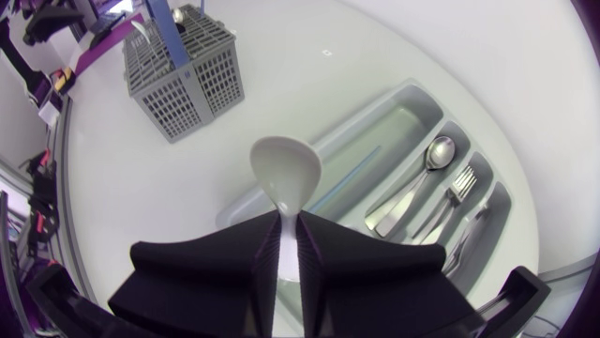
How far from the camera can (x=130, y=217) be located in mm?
242

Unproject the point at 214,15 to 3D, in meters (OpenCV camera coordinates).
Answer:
(-0.224, -0.416, 0.491)

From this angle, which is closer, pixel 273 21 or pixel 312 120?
pixel 312 120

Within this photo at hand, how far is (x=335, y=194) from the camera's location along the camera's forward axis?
0.26 metres

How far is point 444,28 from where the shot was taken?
34.6cm

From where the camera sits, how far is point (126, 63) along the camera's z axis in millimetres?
221

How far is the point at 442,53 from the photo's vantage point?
1.307 ft

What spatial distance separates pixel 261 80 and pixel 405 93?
246 mm

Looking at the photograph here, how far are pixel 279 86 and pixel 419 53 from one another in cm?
38.9

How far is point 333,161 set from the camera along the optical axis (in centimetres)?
28.4

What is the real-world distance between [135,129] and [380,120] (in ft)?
1.39

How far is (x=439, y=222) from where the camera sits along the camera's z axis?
0.24m

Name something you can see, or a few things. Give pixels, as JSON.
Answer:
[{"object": "white spoon", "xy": [286, 174]}]

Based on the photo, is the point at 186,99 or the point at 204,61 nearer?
the point at 204,61

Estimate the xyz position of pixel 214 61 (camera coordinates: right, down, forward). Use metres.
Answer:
(-0.097, -0.122, 0.237)

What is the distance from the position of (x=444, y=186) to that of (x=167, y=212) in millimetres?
387

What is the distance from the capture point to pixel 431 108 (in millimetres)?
285

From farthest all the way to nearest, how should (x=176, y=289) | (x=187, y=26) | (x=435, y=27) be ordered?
(x=435, y=27) → (x=187, y=26) → (x=176, y=289)
